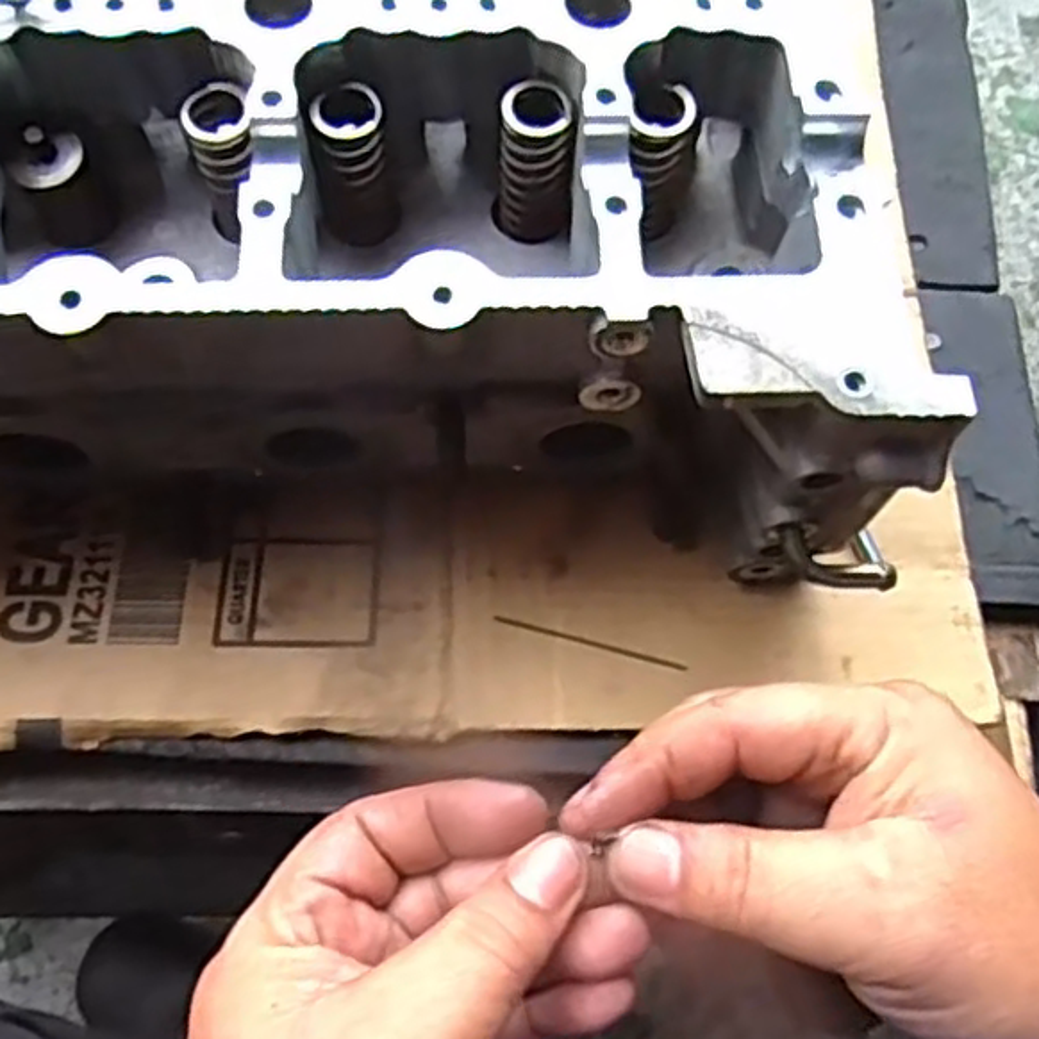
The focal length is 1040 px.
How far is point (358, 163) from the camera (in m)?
0.326
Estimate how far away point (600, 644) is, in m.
0.373
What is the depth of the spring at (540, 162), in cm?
34.1
